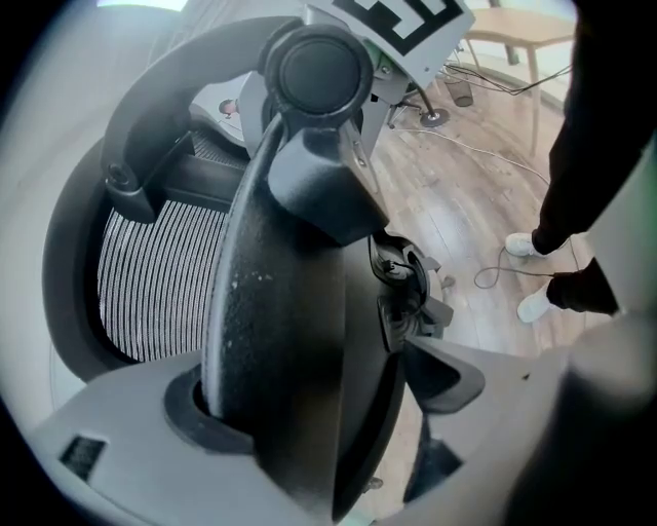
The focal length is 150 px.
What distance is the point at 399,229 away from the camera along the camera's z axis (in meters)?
1.038
